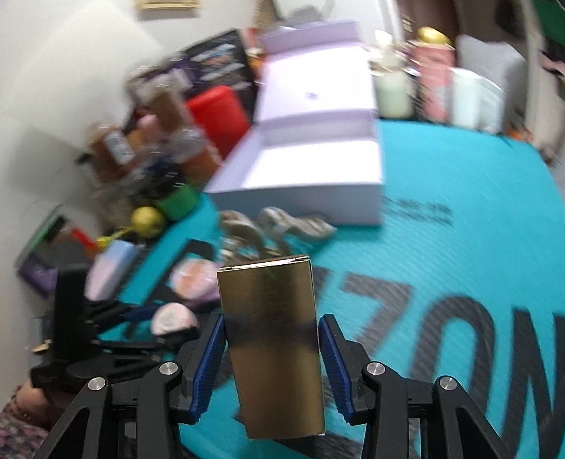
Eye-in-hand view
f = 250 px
Given the gold carton at (274, 342) and point (157, 174), the farther one from the lens is point (157, 174).
In the real scene, the gold carton at (274, 342) and point (157, 174) are separated by 41 cm, point to point.
The Euclidean distance from point (241, 321) to point (339, 200) measures 20 cm.
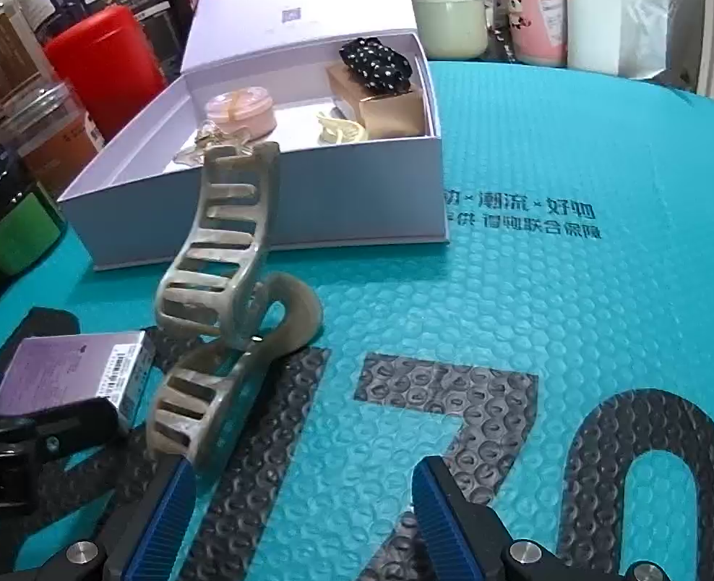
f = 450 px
Given point (483, 399) and point (324, 236), the farther one from the lens is point (324, 236).
In the real scene, point (175, 406) and point (483, 399) are separated by 11 cm, point to point.
The Euclidean distance from point (8, 388) to point (625, 355) measures 30 cm.
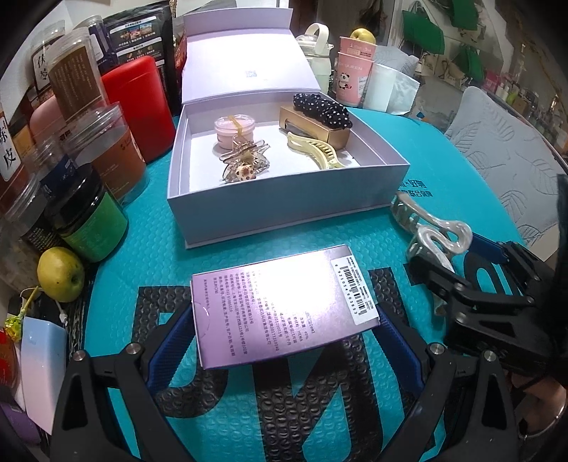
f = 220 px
Given the flat purple box at (280, 306) and the part-filled box at (284, 213), the farther one from the lens is the part-filled box.
In the real scene, the flat purple box at (280, 306) and the part-filled box at (284, 213) are separated by 10 cm, point to point.
The Euclidean distance from point (250, 80) to point (358, 343) measures 37 cm.
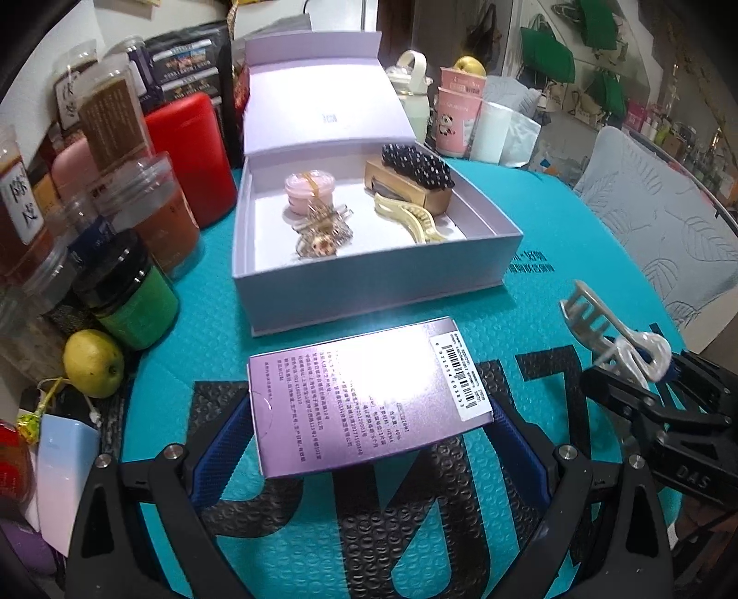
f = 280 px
Given the gold flower clip at (323, 235) and point (475, 474), the farther one from the lens is the gold flower clip at (323, 235).
In the real scene, the flat purple carton at (369, 396) and the pink jar at (308, 187) are separated by 24 cm, point to point.
The Euclidean distance from the black beaded clip at (418, 166) to the red canister at (189, 152) measures 24 cm.
